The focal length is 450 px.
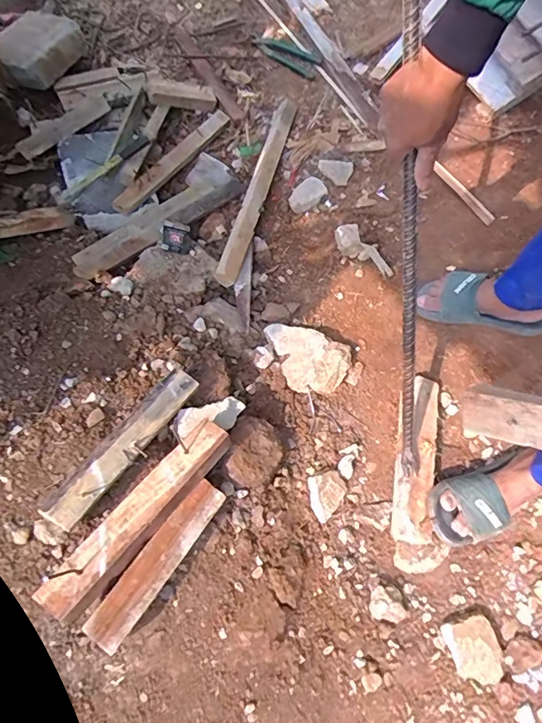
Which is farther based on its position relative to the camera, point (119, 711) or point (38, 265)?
point (38, 265)

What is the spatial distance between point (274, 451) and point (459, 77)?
59.9cm

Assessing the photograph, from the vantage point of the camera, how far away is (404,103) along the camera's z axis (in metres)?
0.48

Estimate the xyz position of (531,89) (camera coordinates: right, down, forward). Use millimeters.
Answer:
(675, -703, 1168)

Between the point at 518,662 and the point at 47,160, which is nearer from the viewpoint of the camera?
the point at 518,662

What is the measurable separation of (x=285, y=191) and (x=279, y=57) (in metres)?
0.44

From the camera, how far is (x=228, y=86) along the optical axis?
1255 millimetres

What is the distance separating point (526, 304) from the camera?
81.9cm

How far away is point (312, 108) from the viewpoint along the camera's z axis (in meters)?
1.25

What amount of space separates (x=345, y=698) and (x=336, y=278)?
81.0 cm

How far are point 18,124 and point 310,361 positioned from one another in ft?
3.13

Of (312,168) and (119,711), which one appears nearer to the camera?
(119,711)

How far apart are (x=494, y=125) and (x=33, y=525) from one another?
1.37m

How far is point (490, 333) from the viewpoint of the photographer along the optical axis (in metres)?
0.93

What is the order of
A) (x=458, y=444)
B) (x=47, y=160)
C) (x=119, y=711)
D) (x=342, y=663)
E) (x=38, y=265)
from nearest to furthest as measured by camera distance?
1. (x=119, y=711)
2. (x=342, y=663)
3. (x=458, y=444)
4. (x=38, y=265)
5. (x=47, y=160)

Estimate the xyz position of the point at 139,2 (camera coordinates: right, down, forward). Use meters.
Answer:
(-0.387, -1.057, 1.331)

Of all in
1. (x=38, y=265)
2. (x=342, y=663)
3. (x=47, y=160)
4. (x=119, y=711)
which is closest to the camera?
(x=119, y=711)

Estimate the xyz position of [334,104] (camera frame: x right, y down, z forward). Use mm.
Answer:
(174, -710, 1248)

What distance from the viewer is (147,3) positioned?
133.0 cm

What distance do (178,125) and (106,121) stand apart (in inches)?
7.24

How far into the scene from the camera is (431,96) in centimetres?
45.8

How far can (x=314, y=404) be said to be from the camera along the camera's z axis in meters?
0.91

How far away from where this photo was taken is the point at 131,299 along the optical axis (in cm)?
93.6
